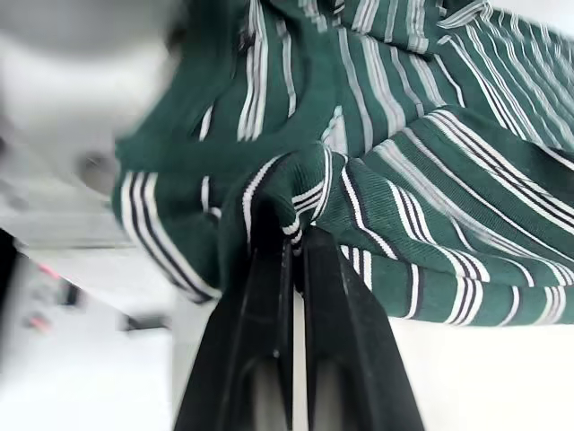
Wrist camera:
Q: Depth estimate for the T-shirt at (421, 207), please.
A: The depth is 0.140 m.
Q: Estimate depth: the spot at pixel (395, 121).
A: It's 0.173 m away.
Q: Give me the range from the camera to the spot at pixel (387, 37).
A: Close to 0.212 m.
Q: Which is nearer to us in this shot, the spot at pixel (292, 243) or the spot at pixel (368, 155)?
A: The spot at pixel (292, 243), by the look of it.
Q: I want the depth gap: how far behind the spot at pixel (274, 176) is the spot at pixel (348, 239)?
A: Close to 0.028 m.
